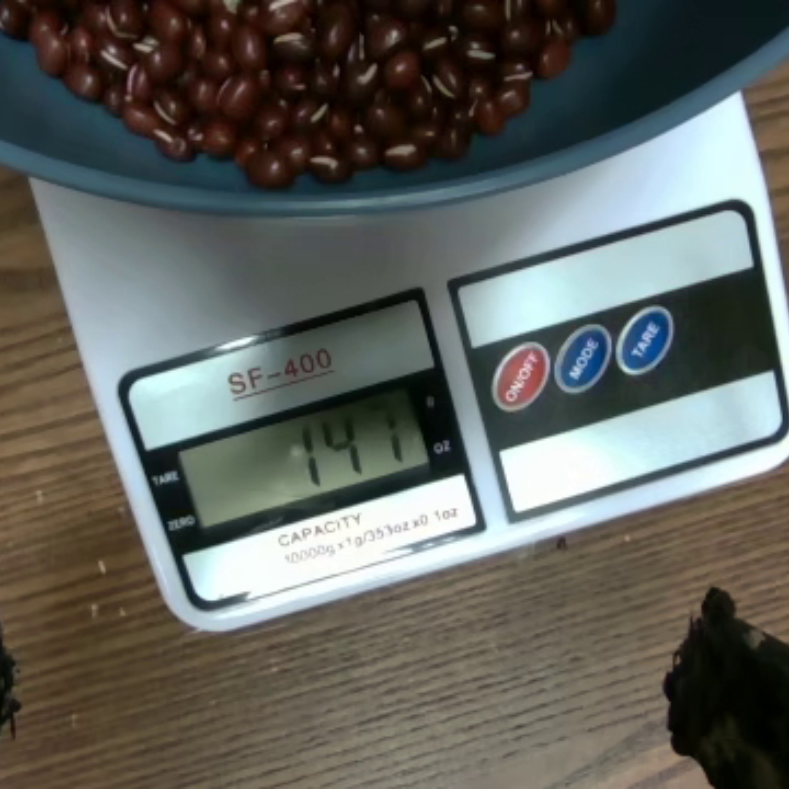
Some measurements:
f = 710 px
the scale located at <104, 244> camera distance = 14.9 cm
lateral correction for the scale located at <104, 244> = left
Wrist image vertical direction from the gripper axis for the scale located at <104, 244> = up
